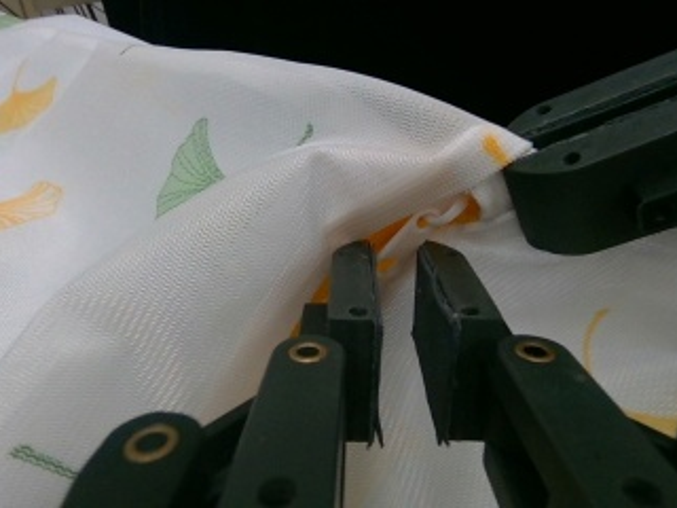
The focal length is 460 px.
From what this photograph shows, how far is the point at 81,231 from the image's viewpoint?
0.596 ft

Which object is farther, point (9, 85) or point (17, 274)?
point (9, 85)

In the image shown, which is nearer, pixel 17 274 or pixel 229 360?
pixel 229 360

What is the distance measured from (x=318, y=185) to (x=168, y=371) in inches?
1.93

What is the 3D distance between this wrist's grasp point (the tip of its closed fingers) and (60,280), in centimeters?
12.0

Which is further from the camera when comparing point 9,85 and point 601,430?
point 9,85

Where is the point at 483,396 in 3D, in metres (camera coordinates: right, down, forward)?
(0.023, 0.022, 0.071)

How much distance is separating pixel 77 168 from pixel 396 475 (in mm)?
192

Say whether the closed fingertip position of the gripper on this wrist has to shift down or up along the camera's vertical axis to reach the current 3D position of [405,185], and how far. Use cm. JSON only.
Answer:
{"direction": "up", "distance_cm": 2.2}

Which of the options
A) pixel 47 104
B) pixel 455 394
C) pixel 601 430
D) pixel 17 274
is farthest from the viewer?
pixel 47 104

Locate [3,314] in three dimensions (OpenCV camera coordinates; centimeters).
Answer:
(-10.8, 2.0, 14.9)

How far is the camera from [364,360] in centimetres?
7.3

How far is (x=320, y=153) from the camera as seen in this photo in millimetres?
97

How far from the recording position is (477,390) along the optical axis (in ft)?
0.23

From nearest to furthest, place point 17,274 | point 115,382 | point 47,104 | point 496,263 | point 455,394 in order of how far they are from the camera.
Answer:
point 455,394
point 115,382
point 496,263
point 17,274
point 47,104

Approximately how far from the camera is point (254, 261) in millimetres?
97

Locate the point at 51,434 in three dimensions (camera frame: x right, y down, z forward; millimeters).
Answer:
(-56, 35, 90)

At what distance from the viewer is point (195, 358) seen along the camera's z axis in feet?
0.31

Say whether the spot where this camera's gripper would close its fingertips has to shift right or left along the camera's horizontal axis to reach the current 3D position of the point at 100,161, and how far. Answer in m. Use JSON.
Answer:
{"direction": "left", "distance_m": 0.118}

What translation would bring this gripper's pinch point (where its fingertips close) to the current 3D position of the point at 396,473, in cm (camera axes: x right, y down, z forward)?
(0.1, 3.9, -1.7)

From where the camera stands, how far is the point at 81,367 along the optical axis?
92mm

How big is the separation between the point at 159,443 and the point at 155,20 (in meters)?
1.31

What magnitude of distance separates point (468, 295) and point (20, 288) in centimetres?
15.4

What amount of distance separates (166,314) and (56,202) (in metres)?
0.13

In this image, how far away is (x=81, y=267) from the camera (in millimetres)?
167

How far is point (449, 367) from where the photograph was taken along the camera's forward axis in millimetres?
73
